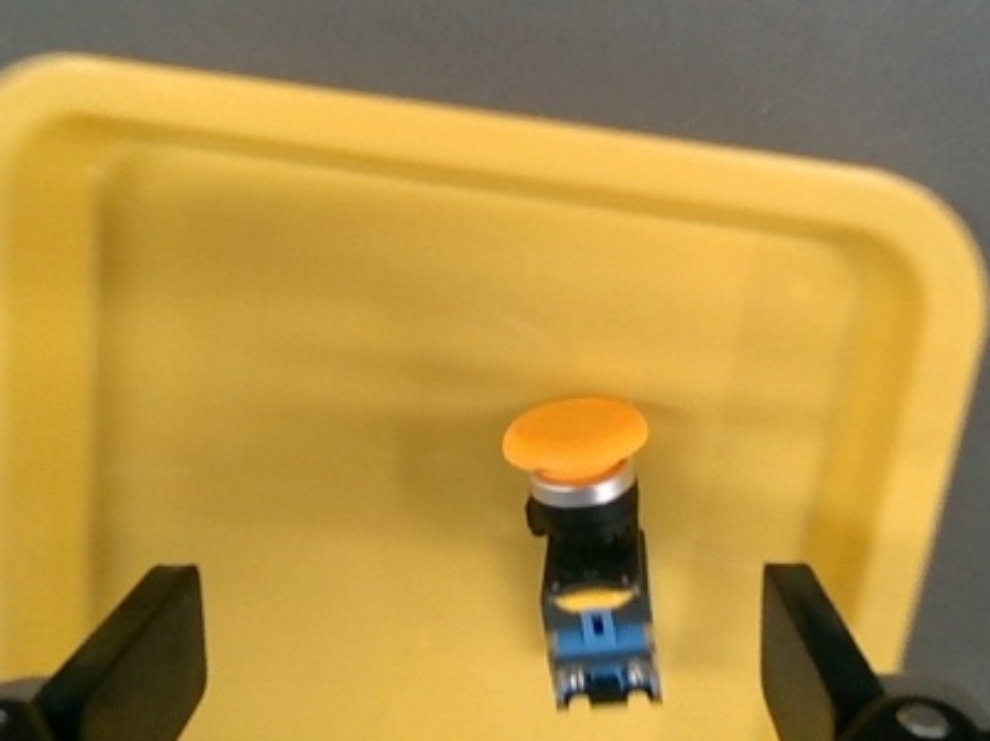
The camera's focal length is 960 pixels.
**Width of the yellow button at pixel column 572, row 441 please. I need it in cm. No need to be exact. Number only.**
4

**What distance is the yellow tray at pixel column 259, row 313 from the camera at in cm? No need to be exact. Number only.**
28

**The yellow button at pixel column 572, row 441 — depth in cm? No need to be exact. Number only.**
25

